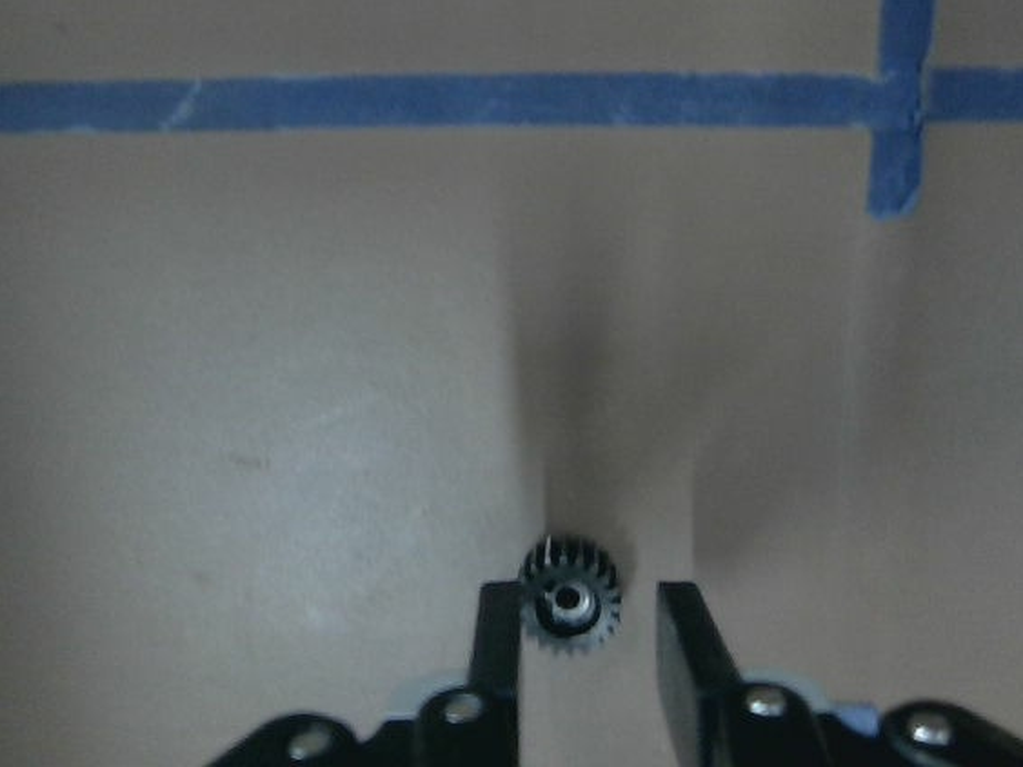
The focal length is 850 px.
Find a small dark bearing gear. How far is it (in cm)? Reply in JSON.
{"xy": [571, 602], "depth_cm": 17.6}
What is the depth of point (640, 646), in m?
0.180
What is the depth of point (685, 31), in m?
0.161
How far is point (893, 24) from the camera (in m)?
0.158
